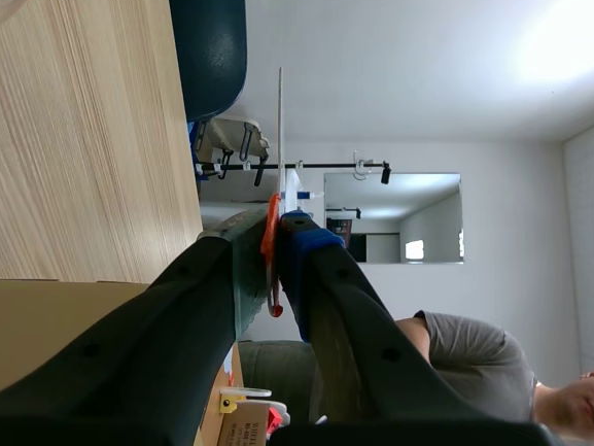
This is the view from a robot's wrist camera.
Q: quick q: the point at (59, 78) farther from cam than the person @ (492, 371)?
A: no
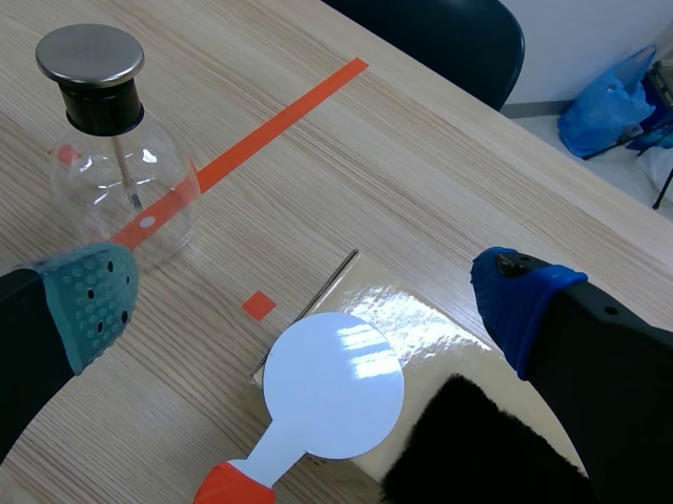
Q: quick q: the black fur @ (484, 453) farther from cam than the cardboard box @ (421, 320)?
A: no
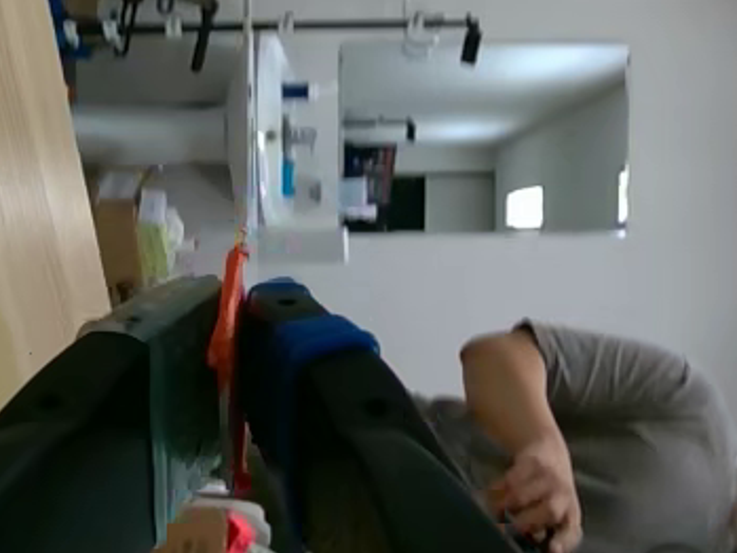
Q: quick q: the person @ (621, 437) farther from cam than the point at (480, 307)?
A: no
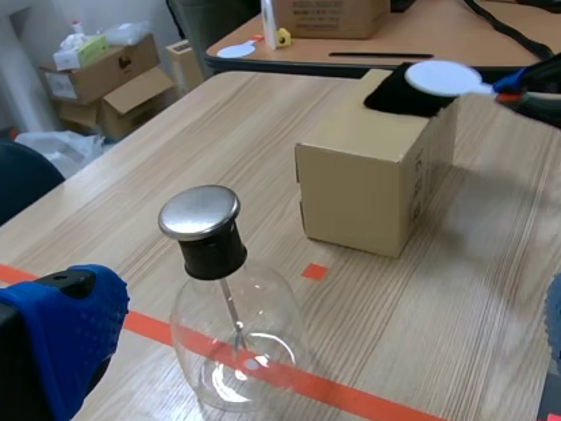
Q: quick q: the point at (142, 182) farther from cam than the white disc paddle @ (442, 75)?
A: yes
